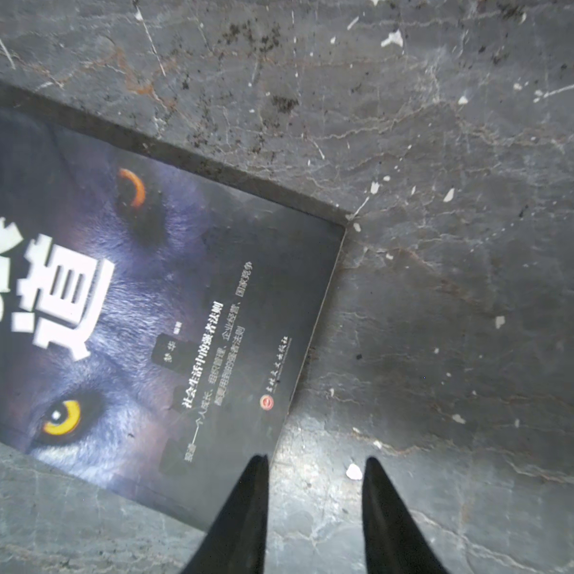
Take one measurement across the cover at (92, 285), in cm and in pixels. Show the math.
True span ≈ 14.6 cm
Opposite edges: (31, 455), (139, 156)
Apparent span = √((139 - 31)² + (455 - 156)²) = 318 px
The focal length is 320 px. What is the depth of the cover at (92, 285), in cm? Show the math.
Depth = focal length · true span / apparent span = 320 · 14.6 / 318 = 14.7 cm
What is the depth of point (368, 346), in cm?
16.2
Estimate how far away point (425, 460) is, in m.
0.16
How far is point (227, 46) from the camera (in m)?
0.17
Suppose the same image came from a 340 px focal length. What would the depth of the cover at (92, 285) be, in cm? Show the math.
Depth = focal length · true span / apparent span = 340 · 14.6 / 318 = 15.6 cm
